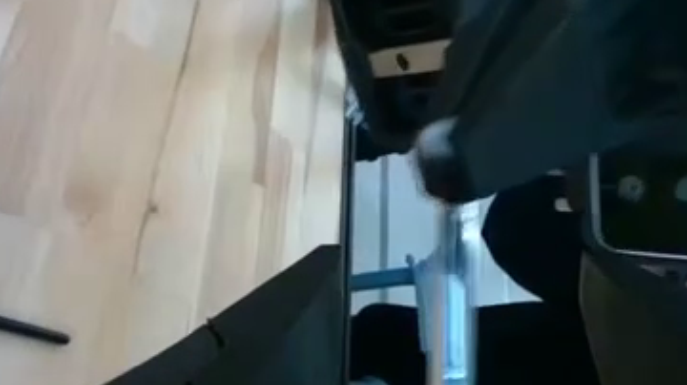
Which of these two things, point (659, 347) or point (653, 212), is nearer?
point (659, 347)

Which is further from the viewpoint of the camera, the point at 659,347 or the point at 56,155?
the point at 56,155

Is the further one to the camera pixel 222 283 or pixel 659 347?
pixel 222 283

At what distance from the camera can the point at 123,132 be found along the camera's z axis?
33.0cm

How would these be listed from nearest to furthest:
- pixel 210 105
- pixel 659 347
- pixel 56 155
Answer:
pixel 659 347, pixel 56 155, pixel 210 105

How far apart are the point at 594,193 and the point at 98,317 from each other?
0.746 ft

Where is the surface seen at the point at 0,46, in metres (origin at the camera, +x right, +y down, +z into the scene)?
(-0.146, -0.063, 0.278)

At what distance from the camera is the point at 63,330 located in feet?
0.922

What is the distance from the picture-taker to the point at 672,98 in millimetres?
128

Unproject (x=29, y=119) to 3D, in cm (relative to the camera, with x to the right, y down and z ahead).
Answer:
(-13.7, -3.3, 28.5)

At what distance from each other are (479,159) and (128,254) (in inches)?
9.95

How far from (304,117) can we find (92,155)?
0.673ft

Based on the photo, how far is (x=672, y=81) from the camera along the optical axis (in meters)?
0.127

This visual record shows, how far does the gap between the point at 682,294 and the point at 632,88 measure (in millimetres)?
59

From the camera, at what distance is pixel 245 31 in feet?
1.441

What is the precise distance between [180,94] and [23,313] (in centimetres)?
15.3

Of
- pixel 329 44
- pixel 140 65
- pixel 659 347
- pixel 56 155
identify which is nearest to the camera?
pixel 659 347

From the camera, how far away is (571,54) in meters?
0.113

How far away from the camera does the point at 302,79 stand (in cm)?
49.8

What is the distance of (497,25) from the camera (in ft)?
0.386

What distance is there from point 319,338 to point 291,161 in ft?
1.239

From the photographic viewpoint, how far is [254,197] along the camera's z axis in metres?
0.416

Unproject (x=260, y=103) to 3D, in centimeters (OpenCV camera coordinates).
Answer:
(-5.7, -6.3, 44.0)
